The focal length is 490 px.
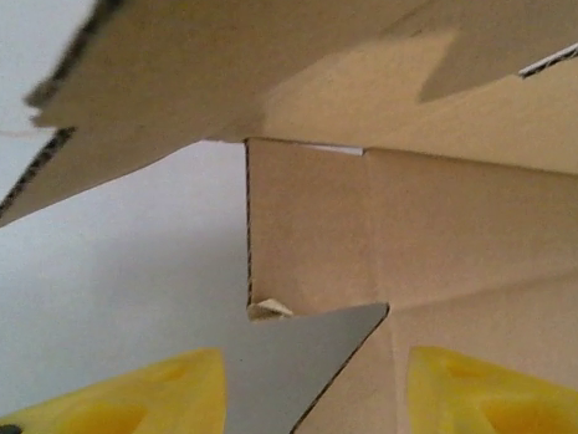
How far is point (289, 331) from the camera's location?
255mm

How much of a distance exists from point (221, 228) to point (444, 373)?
0.178m

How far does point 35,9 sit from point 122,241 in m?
0.111

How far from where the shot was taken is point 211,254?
241 millimetres

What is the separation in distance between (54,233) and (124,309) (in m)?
0.044

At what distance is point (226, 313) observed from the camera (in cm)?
24.0

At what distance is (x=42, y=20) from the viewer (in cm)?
21.7

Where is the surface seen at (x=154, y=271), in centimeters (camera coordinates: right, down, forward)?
(-6.1, 2.5, 22.6)

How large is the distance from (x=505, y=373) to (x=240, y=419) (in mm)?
183

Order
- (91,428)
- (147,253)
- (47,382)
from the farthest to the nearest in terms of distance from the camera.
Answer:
1. (147,253)
2. (47,382)
3. (91,428)

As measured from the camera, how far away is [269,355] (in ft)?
0.814

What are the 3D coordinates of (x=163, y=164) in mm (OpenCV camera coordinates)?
(-60, -25, 235)

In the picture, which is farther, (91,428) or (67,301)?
(67,301)

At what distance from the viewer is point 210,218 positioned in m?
0.243

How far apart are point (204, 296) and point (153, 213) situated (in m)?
0.046

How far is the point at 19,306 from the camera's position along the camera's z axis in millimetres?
199

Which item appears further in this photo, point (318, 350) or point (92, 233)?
point (318, 350)

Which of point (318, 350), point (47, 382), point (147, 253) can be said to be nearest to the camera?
point (47, 382)

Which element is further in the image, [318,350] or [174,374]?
[318,350]

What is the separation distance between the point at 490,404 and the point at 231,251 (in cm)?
18.4

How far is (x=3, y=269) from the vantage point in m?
0.198

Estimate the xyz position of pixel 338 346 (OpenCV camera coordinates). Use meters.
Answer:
(0.027, 0.070, 0.268)

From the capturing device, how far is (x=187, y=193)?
0.239 meters
